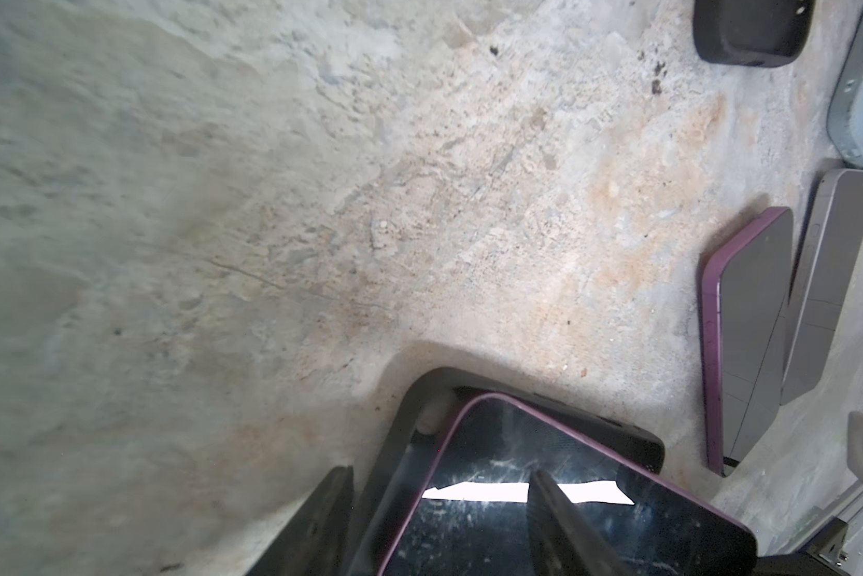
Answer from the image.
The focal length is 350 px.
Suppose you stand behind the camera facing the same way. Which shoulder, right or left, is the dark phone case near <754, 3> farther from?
left
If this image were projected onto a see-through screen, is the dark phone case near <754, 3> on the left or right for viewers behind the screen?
left
